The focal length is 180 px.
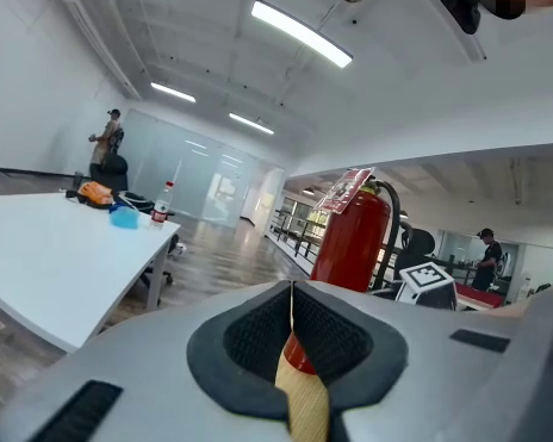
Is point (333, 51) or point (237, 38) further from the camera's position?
point (237, 38)

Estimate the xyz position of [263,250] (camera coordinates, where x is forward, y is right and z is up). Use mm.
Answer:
(4280, -296, -706)

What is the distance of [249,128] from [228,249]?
392.3 cm

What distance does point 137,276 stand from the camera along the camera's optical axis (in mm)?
420

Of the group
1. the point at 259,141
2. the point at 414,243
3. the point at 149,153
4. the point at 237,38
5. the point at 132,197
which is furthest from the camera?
the point at 259,141

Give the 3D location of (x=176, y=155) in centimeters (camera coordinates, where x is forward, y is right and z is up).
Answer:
(469.3, -292.3, 182.0)

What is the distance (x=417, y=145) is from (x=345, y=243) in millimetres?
2435

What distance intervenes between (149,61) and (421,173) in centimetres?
809.7

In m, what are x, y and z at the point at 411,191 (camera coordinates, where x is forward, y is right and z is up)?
(5.003, 4.482, 0.875)

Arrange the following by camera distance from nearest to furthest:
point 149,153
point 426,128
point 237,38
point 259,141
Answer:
1. point 426,128
2. point 237,38
3. point 149,153
4. point 259,141

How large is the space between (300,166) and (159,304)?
4725 mm

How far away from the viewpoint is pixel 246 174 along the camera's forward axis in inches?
215.83

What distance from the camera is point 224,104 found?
4861 mm

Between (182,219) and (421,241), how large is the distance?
15.833ft

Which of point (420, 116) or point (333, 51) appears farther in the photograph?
point (420, 116)

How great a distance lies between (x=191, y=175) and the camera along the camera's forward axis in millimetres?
4930

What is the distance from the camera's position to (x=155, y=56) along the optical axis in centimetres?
304.0

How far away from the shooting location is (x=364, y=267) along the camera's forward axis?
0.341 metres

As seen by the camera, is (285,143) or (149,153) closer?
(149,153)

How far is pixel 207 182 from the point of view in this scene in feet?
16.828

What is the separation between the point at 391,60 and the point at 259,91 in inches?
129.47

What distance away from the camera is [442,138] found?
1.473 m

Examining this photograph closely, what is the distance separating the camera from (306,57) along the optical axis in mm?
2407
